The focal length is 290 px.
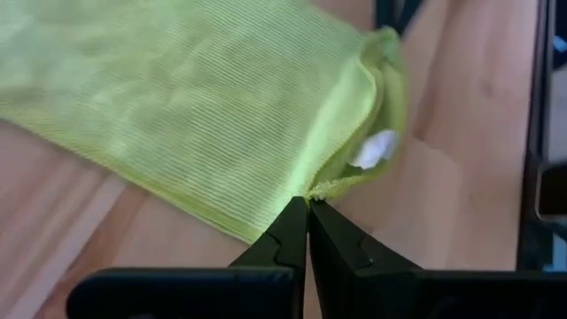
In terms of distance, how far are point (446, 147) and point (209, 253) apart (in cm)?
17.2

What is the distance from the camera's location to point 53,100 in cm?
13.7

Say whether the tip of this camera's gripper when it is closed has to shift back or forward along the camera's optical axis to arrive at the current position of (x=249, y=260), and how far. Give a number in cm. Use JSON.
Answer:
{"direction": "back", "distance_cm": 4.8}

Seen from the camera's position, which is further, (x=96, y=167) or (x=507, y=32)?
(x=507, y=32)

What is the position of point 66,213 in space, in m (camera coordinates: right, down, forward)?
(-0.096, 0.022, 0.124)

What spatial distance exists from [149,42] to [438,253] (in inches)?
8.26

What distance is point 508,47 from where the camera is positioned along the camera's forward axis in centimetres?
25.7

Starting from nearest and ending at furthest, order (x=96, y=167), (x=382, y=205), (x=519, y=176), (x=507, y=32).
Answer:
(x=96, y=167) < (x=382, y=205) < (x=519, y=176) < (x=507, y=32)

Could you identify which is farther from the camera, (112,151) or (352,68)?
(352,68)

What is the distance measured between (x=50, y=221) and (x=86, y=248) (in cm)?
1.9

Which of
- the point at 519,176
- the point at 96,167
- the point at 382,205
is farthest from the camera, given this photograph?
the point at 519,176

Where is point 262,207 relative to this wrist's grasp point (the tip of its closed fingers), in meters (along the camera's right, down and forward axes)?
(-0.022, 0.004, 0.037)

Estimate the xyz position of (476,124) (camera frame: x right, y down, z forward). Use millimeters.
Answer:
(145, -29, 216)

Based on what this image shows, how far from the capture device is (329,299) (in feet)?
0.251

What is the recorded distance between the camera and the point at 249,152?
155 millimetres

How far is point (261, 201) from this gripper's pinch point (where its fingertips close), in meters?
0.044

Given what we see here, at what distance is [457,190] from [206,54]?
183 mm

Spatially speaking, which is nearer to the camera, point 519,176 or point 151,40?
point 151,40

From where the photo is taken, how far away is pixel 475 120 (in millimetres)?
217

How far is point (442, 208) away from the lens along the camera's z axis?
184 mm

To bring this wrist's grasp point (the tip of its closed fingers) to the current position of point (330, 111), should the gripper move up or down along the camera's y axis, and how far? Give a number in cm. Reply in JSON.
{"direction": "up", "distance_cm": 5.0}

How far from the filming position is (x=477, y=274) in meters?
0.036

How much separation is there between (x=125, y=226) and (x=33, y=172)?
1.82 inches

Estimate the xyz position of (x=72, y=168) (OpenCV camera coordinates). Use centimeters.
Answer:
(-9.8, 0.3, 13.0)

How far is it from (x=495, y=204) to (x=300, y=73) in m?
0.162

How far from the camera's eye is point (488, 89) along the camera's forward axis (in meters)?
0.232

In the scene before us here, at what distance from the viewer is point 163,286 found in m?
0.034
